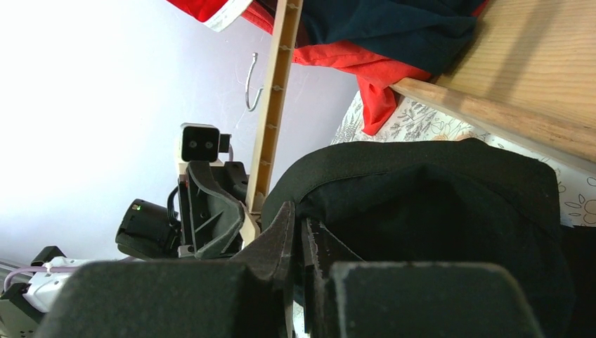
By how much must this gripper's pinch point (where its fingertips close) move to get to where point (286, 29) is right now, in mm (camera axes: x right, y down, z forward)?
(-9, -118, 64)

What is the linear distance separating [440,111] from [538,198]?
0.860ft

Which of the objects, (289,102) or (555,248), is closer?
(555,248)

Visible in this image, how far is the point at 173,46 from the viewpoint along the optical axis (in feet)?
2.161

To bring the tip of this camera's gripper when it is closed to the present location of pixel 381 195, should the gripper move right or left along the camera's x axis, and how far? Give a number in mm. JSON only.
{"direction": "right", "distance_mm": 35}

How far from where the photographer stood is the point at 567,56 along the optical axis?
24.9 centimetres

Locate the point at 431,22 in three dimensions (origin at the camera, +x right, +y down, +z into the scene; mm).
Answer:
(149, -171, 345)

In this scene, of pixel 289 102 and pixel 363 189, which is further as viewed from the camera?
pixel 289 102

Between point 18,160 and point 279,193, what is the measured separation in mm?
790

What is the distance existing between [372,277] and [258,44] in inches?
28.56

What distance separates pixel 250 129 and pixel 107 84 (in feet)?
1.051

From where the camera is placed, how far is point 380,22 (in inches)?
14.05

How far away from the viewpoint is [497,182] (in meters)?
0.144

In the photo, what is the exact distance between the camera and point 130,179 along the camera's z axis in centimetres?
70.8

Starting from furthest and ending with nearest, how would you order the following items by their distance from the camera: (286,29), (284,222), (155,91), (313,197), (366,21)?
(155,91) → (366,21) → (286,29) → (313,197) → (284,222)

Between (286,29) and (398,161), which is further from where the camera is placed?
(286,29)

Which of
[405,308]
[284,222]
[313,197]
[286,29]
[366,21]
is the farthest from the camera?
[366,21]

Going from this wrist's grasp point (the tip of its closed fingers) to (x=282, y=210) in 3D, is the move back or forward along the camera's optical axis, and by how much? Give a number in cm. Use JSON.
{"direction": "back", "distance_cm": 2.0}

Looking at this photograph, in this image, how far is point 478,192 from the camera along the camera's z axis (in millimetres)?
135

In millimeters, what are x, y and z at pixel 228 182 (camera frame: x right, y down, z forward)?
(-76, 10, 317)

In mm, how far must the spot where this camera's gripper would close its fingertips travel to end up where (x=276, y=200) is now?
14

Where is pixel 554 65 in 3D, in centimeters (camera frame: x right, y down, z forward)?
(21.5, -9.1, 25.6)

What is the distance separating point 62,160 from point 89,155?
0.192 ft

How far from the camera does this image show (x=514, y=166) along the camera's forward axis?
15.1 cm

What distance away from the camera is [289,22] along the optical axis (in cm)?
21.4

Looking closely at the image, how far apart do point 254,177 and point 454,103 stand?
0.196 metres

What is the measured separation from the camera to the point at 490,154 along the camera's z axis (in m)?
0.156
